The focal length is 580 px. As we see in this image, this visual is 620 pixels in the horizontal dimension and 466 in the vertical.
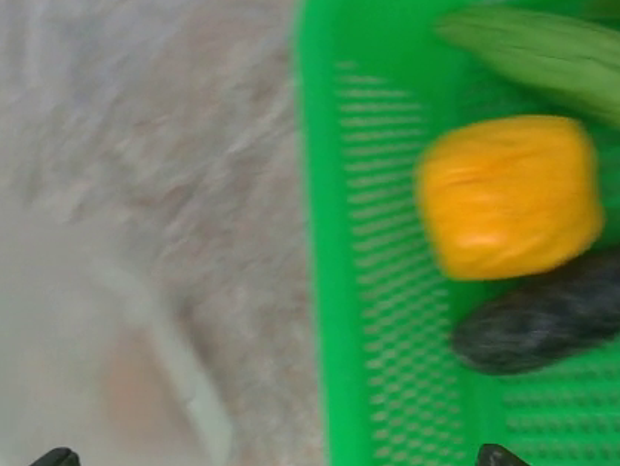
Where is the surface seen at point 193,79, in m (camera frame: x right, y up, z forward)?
(-0.090, 0.117, 0.447)

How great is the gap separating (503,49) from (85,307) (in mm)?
372

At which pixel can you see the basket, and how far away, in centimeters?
(330, 355), 24.0 centimeters

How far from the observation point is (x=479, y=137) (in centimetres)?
25.2

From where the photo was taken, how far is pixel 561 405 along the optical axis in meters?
0.277

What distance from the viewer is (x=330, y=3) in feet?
0.886

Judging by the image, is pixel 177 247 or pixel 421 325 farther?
pixel 177 247

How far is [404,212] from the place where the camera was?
28.3 centimetres

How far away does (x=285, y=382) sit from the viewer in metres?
0.363

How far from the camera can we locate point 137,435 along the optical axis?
1.394ft

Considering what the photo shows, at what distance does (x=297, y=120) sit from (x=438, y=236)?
0.164 m

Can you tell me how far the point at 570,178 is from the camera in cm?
24.0

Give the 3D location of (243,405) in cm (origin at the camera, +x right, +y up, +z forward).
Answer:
(-4.4, -11.5, 37.7)

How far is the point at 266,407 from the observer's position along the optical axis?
368 millimetres

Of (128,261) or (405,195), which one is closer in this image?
(405,195)

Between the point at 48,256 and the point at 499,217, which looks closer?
the point at 499,217

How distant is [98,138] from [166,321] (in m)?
0.184

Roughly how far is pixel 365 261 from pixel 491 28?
131mm
